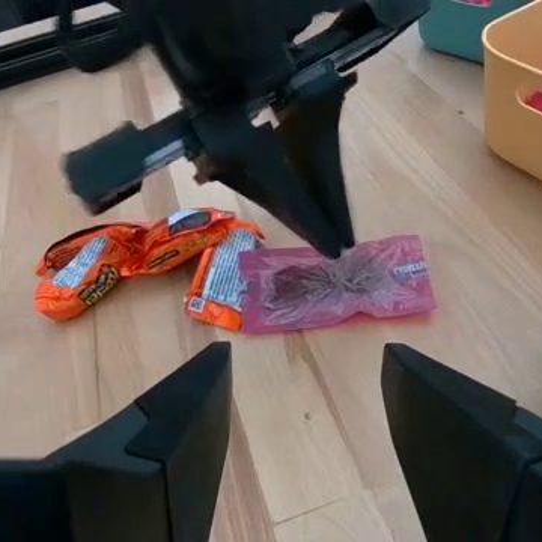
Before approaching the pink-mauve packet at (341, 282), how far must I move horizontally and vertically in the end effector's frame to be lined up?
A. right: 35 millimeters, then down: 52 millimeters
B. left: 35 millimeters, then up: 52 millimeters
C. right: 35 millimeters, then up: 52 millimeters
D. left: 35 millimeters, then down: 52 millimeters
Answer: A.
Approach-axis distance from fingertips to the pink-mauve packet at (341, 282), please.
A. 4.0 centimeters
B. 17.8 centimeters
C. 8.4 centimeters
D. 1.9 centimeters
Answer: B.
